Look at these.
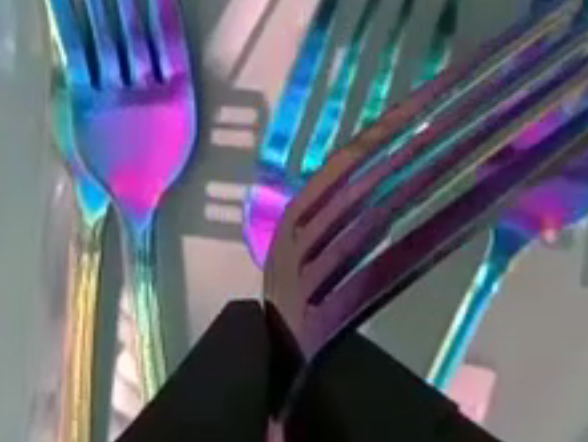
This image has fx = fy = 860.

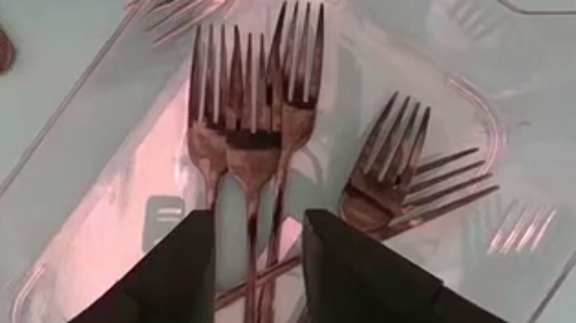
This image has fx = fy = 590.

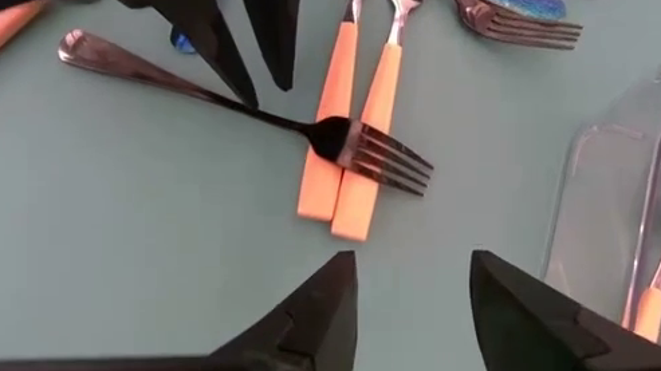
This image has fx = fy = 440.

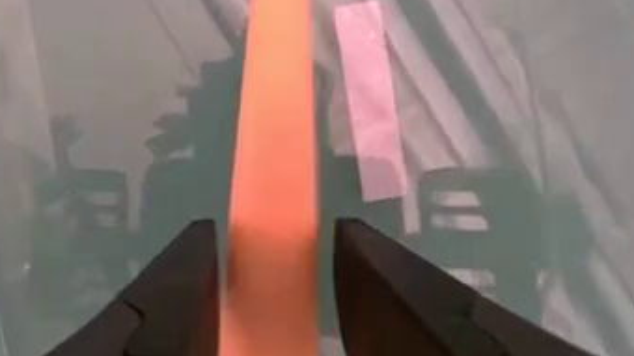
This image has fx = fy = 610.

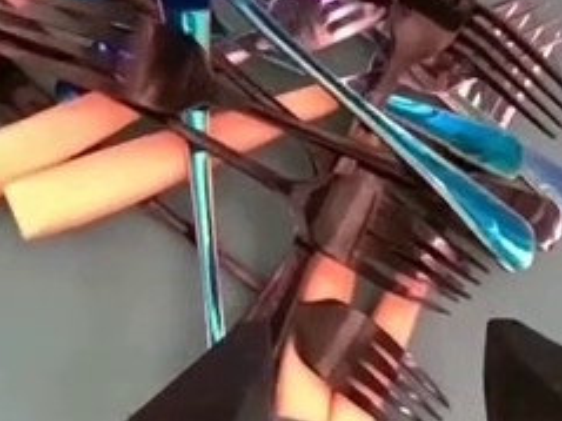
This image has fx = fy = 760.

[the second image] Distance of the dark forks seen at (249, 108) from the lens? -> 274 mm
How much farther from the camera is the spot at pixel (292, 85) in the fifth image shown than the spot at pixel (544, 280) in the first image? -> 97 mm
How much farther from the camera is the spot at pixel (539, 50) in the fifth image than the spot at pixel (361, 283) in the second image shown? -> 215 mm
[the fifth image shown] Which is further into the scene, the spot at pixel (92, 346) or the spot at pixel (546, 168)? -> The spot at pixel (546, 168)
